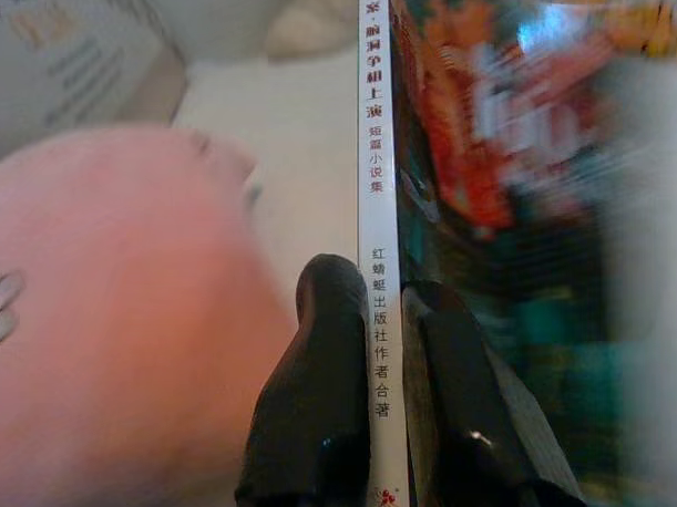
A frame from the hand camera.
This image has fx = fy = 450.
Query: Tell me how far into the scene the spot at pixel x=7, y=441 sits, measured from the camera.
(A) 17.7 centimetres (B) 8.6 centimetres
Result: A
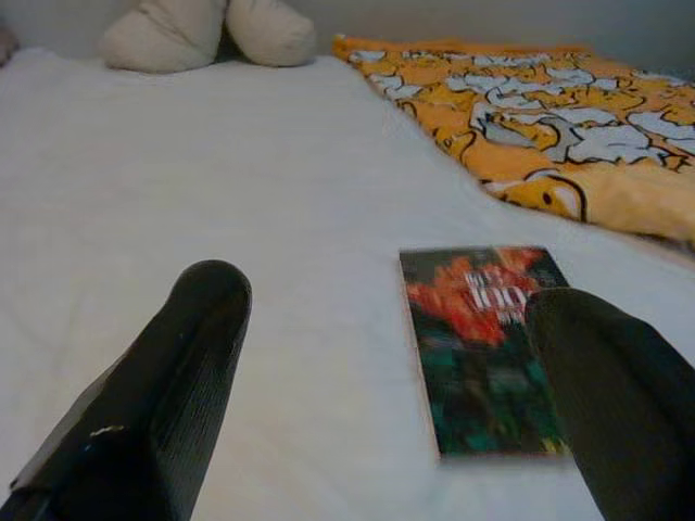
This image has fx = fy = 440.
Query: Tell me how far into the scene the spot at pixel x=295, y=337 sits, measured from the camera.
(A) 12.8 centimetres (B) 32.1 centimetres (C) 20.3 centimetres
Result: B
